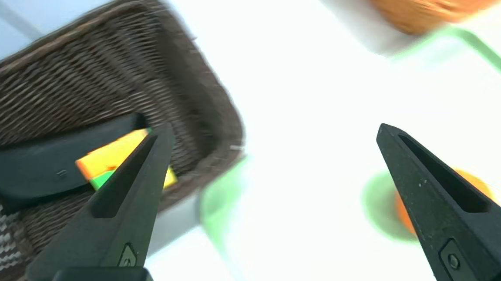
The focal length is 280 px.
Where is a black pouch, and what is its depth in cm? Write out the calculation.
Pixel: (42, 165)
Opposite edges: (58, 134), (73, 193)
Apparent span = sqrt((73 - 58)^2 + (193 - 134)^2) = 61 px
True span ≈ 6.3 cm
Depth = focal length * true span / apparent span = 280 * 6.3 / 61 = 28.9 cm
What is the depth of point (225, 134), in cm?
22.6
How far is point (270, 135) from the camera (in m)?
0.327
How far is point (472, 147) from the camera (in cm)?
30.1
